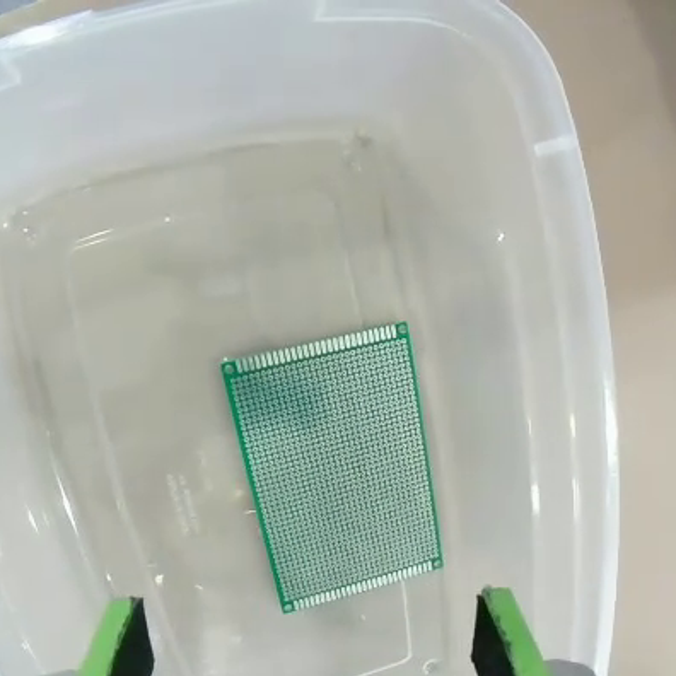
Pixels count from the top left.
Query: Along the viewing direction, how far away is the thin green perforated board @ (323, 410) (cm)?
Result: about 25.6 cm
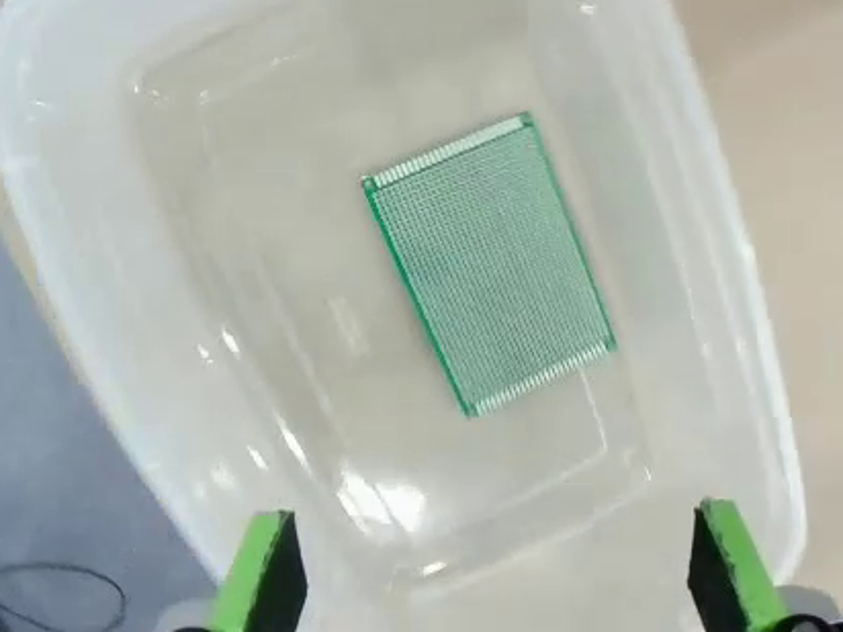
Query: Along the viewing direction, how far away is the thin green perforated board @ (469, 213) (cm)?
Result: about 32.1 cm
